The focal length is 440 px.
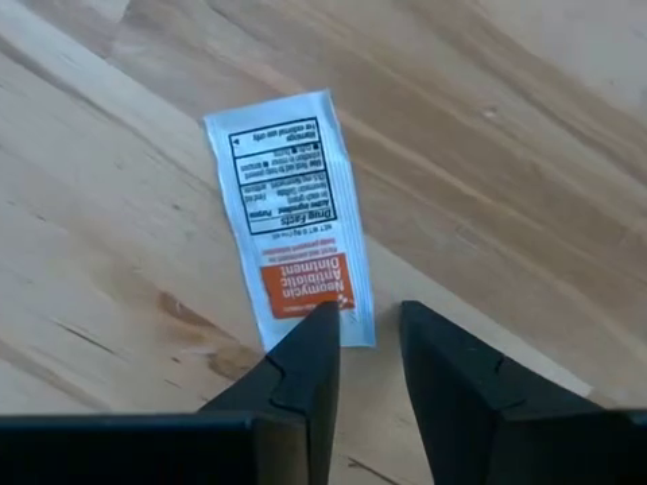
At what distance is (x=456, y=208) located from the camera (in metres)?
0.092

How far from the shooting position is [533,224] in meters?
0.090

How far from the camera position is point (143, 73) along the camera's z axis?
94 mm

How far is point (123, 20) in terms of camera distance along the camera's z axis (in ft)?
0.302

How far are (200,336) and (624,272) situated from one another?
0.326ft

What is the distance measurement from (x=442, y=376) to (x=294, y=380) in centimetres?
2.7

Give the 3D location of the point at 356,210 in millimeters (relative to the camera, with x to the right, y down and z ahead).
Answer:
(7, -7, 96)

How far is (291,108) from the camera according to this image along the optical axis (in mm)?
92

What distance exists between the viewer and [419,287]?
0.324 feet

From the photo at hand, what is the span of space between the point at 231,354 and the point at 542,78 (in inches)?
3.71

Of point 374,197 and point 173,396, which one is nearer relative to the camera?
point 374,197

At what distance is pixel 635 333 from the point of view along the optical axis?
0.094 meters

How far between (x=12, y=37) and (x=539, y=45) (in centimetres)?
11.1

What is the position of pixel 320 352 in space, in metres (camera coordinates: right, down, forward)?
(0.000, 0.019, 0.076)

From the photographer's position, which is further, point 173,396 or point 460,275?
point 173,396

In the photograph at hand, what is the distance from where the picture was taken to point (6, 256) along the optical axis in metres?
0.115
